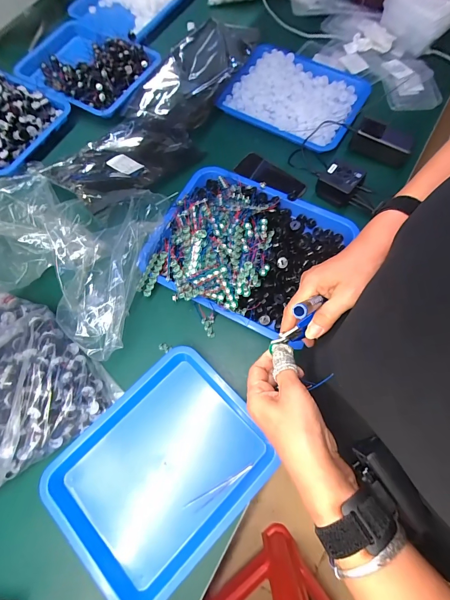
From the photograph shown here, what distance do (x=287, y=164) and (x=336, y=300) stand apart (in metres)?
0.484

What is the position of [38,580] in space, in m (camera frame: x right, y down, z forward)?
(-0.301, 0.451, 0.473)

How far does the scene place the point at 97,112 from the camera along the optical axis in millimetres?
703

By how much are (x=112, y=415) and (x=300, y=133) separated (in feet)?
2.388

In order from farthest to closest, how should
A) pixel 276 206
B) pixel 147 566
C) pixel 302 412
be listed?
pixel 276 206 → pixel 147 566 → pixel 302 412

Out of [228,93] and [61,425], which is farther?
[228,93]

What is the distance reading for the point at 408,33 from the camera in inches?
29.22

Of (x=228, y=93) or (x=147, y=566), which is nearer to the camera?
(x=147, y=566)

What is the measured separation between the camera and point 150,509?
0.495 meters

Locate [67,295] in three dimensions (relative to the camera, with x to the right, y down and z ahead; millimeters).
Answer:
(-284, -8, 530)

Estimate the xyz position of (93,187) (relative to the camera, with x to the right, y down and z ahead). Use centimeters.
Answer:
(-27.5, -23.6, 61.5)

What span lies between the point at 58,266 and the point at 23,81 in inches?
20.11

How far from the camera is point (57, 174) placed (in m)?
0.641

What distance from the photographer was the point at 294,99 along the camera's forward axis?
2.324 ft

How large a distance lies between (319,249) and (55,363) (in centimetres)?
52.0

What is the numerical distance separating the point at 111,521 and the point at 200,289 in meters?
0.404

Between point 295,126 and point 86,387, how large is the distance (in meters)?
0.716

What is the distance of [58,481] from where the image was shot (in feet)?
1.557

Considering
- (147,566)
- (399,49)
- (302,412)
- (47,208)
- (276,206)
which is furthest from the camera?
(399,49)

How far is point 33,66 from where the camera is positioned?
2.376 feet

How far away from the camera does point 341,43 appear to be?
76.2 centimetres

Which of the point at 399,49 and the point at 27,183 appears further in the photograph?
the point at 399,49

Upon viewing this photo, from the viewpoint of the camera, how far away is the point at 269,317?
0.557 meters
